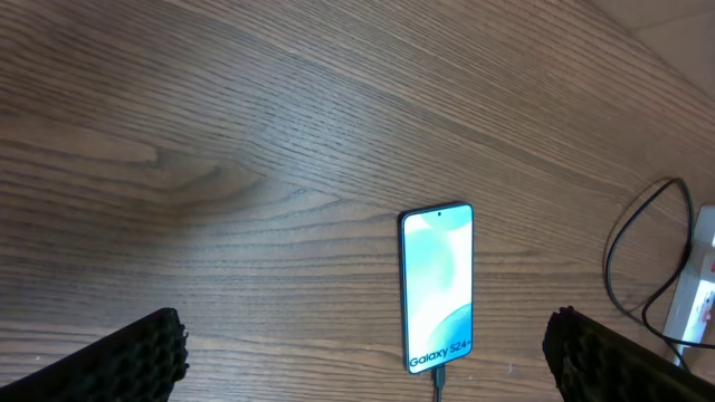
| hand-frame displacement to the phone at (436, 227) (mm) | 68 to the right, 88 down, 205 forward |
